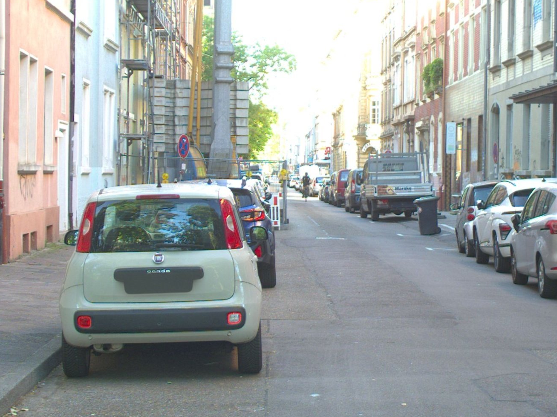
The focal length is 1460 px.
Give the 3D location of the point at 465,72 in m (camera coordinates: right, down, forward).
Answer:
(7.84, -5.68, 61.44)

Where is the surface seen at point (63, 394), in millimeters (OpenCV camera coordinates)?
(-1637, 1404, 11077)

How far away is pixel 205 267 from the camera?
11.3m

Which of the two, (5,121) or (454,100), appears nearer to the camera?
(5,121)

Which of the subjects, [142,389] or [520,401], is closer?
[520,401]

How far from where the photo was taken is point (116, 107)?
37032 millimetres

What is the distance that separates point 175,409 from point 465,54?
52495 millimetres

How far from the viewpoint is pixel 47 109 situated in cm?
2646

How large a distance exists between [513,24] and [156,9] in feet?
40.9

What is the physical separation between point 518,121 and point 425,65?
3049 centimetres

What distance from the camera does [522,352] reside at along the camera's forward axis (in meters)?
13.6

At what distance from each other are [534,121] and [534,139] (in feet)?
1.86

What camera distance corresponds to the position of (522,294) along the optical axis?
2015 cm

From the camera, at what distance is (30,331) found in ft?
45.6

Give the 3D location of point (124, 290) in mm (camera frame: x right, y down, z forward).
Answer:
(-1195, 632, 11297)

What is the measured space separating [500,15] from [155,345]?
40781 millimetres

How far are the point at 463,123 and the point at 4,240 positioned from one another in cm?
3497

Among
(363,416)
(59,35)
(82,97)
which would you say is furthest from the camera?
(82,97)

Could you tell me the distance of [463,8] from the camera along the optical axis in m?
61.8

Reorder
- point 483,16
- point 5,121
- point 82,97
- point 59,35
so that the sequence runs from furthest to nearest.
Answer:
point 483,16 → point 82,97 → point 59,35 → point 5,121

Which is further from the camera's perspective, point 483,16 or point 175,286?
point 483,16

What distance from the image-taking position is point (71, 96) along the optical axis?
30280mm

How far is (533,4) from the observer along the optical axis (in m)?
44.6
